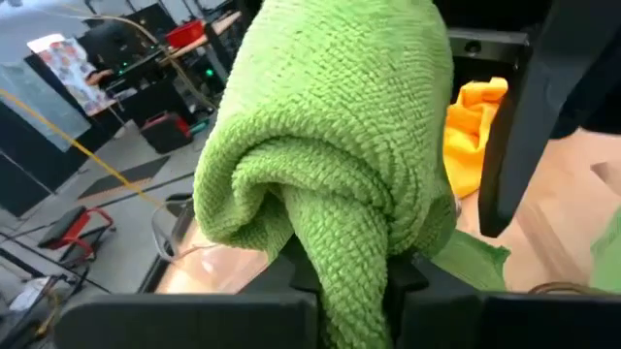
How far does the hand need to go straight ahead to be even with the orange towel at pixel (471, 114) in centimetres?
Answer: About 33.5 cm
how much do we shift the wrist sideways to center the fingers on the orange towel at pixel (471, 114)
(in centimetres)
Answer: 20.5 cm right
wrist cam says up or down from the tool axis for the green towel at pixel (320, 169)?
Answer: Up
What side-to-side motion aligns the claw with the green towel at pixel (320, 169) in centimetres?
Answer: 0.8 cm left
